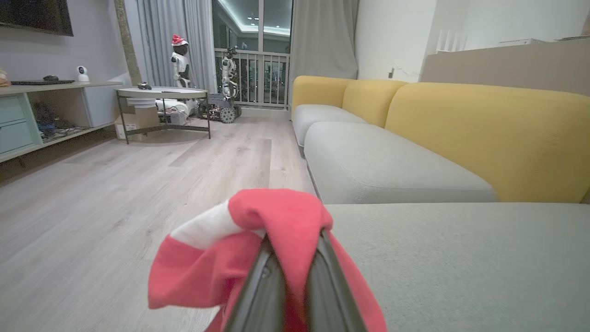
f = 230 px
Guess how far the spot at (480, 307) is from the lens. approx. 0.31 meters
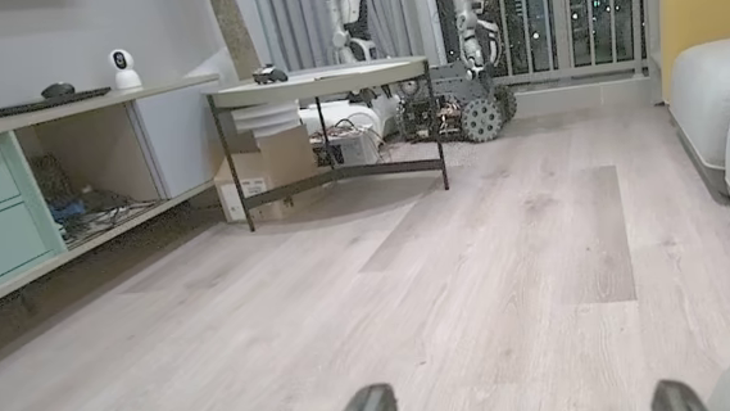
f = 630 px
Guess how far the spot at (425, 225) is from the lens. approx. 2.09 meters
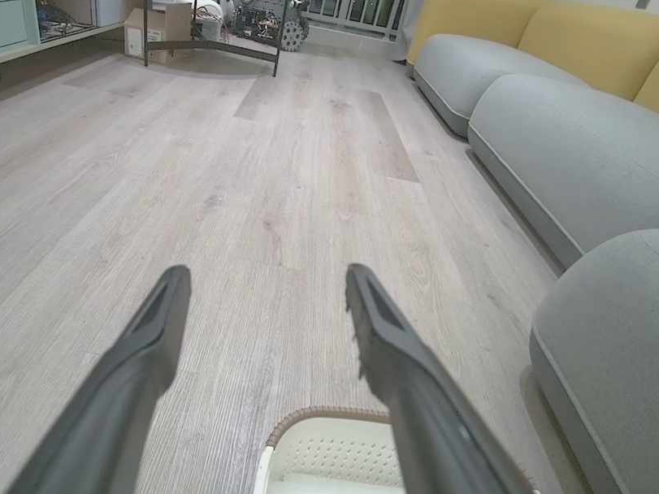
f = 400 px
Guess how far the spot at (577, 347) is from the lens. approx. 0.63 meters
